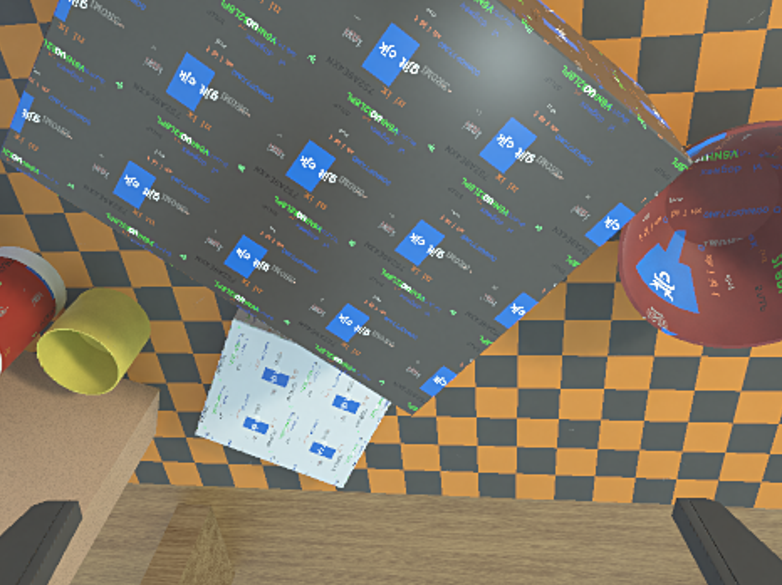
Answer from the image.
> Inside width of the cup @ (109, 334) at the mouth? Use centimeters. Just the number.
6.1
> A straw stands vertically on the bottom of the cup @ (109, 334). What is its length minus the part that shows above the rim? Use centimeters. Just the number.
4.6
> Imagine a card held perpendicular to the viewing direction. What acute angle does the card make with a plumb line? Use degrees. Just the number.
55
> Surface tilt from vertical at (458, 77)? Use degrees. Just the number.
90
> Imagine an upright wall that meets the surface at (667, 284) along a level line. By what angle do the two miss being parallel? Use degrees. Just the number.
33
